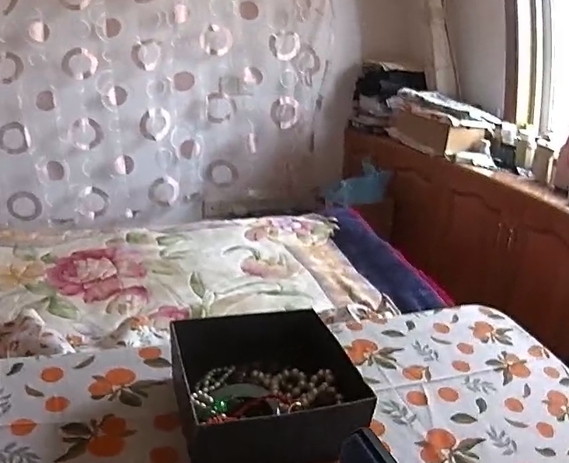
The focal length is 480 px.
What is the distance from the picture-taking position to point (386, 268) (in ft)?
4.381

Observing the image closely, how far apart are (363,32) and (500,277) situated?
56.19 inches

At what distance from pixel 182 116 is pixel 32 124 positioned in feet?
2.238

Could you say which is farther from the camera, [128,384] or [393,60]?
[393,60]

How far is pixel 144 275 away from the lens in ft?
3.844

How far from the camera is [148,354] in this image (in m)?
0.421

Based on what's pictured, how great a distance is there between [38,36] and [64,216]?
852 mm

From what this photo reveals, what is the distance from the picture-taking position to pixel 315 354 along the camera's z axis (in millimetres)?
403

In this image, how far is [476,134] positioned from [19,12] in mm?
1965

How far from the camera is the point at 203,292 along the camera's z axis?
1.132 metres

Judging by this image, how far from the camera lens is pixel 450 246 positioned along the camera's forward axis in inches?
72.03

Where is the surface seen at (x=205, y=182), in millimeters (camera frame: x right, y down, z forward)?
(-373, -237, 2279)

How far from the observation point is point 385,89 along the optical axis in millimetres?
2225

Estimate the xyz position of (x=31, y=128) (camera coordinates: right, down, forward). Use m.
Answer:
(-1.076, -0.490, 1.862)

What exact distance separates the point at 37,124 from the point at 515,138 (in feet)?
6.721

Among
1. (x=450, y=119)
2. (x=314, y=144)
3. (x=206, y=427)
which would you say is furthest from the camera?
(x=314, y=144)

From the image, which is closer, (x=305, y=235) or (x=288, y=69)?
(x=305, y=235)

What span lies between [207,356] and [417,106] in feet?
5.861

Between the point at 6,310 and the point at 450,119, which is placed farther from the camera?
the point at 450,119

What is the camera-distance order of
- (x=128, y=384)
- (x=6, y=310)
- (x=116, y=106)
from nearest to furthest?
(x=128, y=384) < (x=6, y=310) < (x=116, y=106)

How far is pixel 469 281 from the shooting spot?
1736 millimetres

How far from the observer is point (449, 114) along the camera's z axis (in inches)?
71.95

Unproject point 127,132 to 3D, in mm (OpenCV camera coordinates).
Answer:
(-685, -460, 2055)
